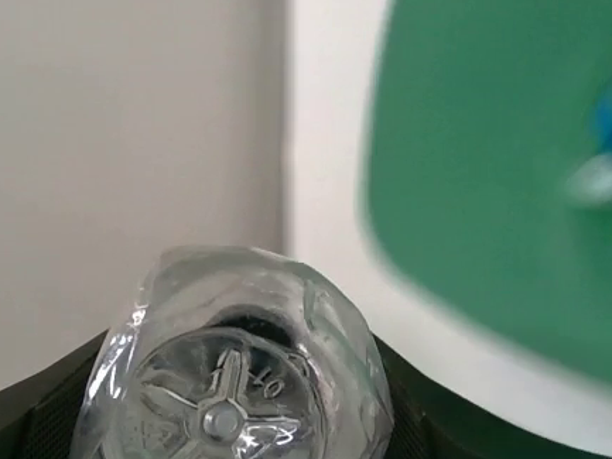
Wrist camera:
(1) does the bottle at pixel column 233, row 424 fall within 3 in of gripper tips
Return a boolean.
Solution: true
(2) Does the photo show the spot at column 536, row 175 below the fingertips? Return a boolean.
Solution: false
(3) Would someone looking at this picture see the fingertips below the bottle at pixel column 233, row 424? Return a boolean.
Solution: false
